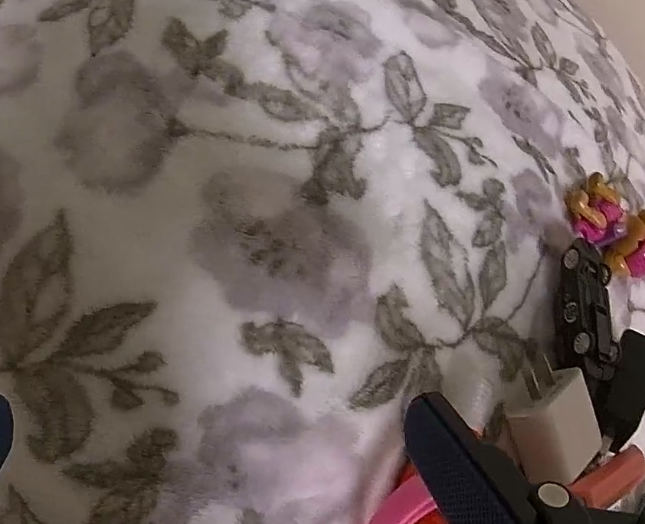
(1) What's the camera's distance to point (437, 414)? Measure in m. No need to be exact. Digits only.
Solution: 0.11
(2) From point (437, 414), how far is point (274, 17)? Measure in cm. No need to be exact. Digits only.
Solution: 19
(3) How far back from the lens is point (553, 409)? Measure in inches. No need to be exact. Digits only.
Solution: 7
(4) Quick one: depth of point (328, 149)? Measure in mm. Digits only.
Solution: 198
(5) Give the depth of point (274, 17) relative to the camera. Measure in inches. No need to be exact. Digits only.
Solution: 8
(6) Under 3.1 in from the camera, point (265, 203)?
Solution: No
